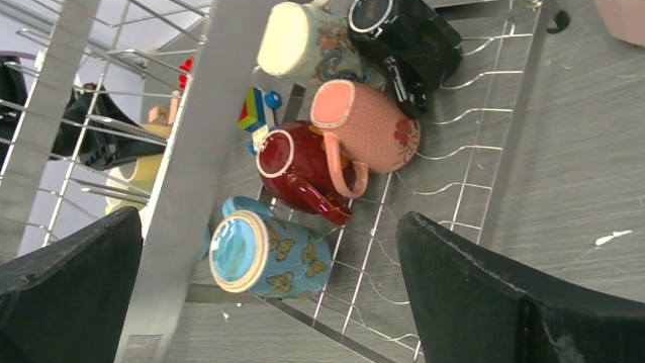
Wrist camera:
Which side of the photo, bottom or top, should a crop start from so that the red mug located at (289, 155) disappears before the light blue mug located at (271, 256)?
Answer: top
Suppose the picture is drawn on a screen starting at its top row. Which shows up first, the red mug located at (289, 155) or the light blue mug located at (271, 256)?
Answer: the red mug
